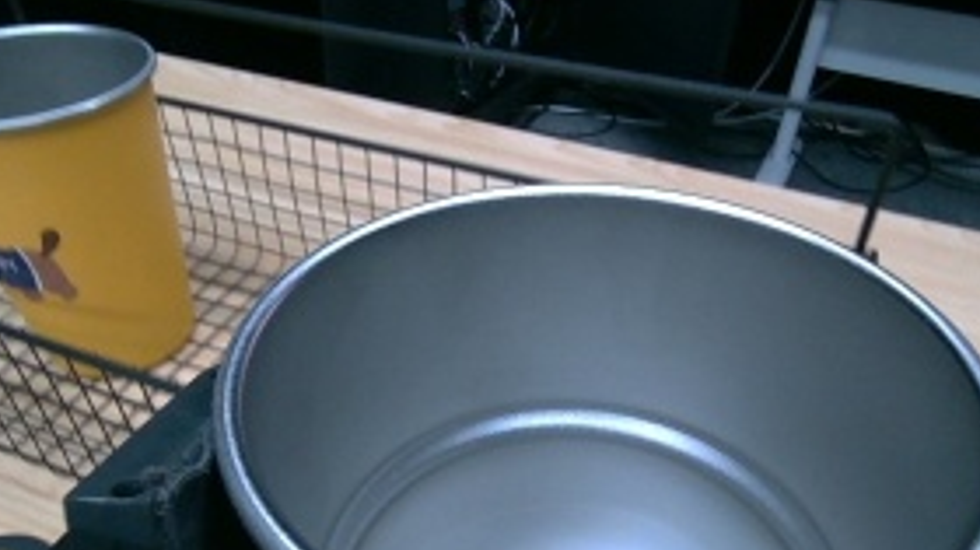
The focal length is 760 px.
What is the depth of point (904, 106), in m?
1.908
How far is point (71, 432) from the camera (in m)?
0.284
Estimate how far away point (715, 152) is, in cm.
182.2
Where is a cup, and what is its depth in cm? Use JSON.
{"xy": [92, 285], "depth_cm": 26.9}
